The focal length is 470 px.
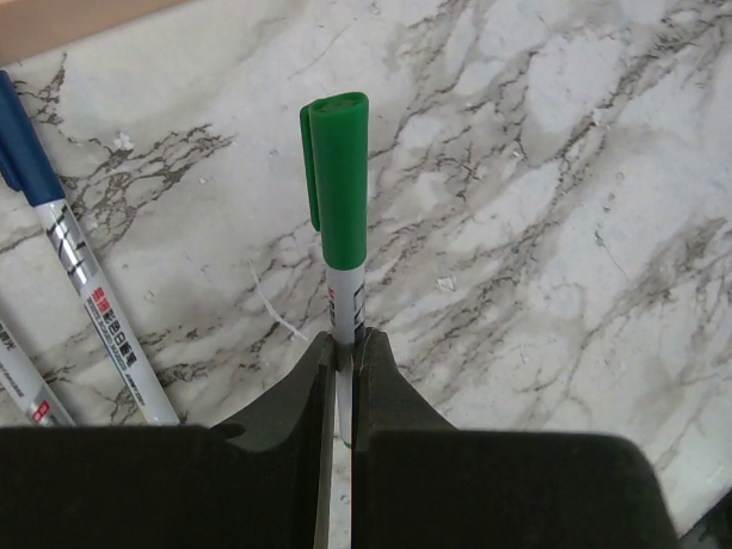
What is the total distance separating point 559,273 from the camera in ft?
0.82

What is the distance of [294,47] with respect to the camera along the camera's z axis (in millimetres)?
183

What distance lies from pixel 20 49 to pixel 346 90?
11.0 cm

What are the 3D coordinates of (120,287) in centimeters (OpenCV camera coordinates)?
(-9.1, 0.5, 17.4)

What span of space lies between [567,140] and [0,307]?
0.26 metres

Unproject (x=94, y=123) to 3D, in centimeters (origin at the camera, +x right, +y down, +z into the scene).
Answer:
(-9.4, -5.2, 16.3)

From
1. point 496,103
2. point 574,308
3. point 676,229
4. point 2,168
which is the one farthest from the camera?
point 676,229

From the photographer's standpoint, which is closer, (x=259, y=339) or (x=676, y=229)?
(x=259, y=339)

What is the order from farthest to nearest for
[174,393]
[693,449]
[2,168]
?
[693,449] → [174,393] → [2,168]

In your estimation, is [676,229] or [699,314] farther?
[699,314]

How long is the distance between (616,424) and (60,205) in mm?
313

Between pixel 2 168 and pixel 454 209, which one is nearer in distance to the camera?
pixel 2 168

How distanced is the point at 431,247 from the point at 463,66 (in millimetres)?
83

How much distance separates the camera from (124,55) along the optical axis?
16.3 centimetres

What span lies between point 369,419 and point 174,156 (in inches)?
5.36

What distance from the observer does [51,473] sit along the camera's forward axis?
3.2 cm

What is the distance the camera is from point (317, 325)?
0.20 meters

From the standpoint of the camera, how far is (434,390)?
232 mm

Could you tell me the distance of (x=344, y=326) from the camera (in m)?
0.13

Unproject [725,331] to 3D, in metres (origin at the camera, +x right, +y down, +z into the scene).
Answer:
(0.247, 0.039, 0.314)

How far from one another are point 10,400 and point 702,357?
15.07 inches

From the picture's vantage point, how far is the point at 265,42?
0.589ft

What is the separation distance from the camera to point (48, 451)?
3.3 centimetres
